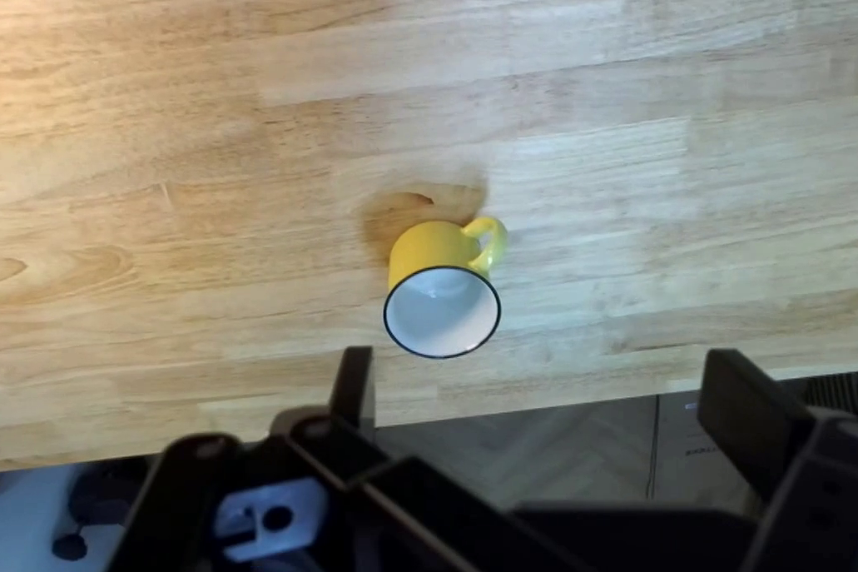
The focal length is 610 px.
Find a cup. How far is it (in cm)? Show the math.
Pixel: (443, 302)
Edge pixels: (438, 358), (449, 222)
Size in pixels = sqrt((449 - 438)^2 + (358 - 222)^2) = 136 px
Real size: about 11.8 cm
Distance from the camera = focal length * real size / size in pixels = 610 * 11.8 / 136 = 52.9 cm
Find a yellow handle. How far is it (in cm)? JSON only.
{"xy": [484, 225], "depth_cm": 51.1}
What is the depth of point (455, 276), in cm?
56.5
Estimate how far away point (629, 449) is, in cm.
198.6
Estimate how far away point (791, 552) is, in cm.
7.6
